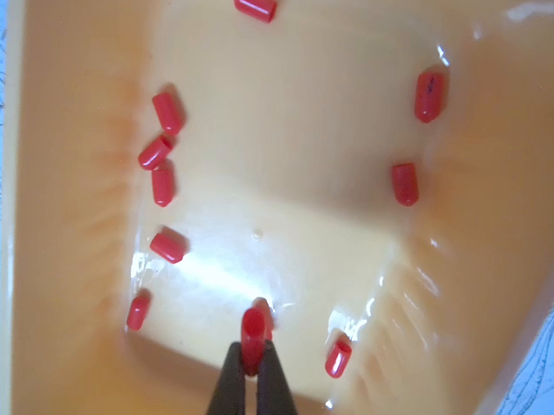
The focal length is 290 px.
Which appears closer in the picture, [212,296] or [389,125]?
[389,125]

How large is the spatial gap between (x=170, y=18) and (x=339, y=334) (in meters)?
0.171

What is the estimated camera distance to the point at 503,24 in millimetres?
106

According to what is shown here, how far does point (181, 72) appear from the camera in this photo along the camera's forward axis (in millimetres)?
135

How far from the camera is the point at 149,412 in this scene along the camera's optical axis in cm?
17.0

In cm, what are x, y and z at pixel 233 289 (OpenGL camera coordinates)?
(-2.5, -4.2, -16.3)

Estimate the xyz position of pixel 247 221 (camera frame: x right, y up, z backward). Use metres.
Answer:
(-0.016, -0.007, -0.152)

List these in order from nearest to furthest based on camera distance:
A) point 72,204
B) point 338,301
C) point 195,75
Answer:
point 72,204, point 195,75, point 338,301

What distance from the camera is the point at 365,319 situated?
163mm

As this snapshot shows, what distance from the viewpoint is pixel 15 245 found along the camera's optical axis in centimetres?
9.3

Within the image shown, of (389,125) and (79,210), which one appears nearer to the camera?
(79,210)

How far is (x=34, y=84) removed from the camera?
0.083m

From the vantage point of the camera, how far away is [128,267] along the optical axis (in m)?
0.161

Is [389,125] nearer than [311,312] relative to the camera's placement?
Yes

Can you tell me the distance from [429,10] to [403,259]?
0.102 metres

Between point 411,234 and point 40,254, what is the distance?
0.160 metres

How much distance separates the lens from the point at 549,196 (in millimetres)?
91

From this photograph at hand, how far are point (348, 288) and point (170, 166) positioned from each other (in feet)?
0.361

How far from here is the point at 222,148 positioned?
5.65 inches

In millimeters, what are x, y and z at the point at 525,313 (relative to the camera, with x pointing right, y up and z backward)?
(69, -27, -91)

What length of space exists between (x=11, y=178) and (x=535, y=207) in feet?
0.530

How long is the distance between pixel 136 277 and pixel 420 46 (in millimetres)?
178

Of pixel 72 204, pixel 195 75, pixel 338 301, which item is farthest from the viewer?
pixel 338 301
